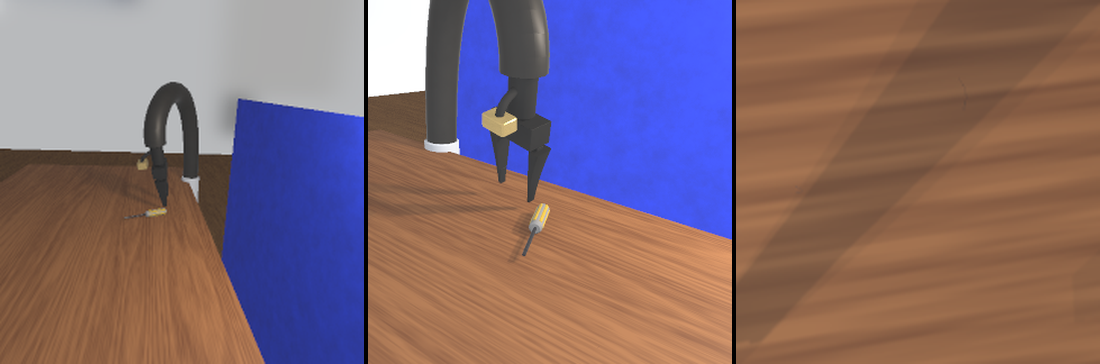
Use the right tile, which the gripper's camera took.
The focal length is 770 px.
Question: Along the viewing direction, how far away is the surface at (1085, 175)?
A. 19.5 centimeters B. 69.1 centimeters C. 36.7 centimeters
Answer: A

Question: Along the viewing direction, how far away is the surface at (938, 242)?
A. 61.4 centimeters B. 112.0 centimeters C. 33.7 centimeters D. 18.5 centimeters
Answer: D

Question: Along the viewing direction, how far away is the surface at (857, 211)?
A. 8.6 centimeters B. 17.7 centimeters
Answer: B

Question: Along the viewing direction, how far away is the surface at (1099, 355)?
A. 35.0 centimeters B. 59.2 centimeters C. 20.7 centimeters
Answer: C

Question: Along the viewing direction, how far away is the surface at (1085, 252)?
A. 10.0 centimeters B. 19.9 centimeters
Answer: B

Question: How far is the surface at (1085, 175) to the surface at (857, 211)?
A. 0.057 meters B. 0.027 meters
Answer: A

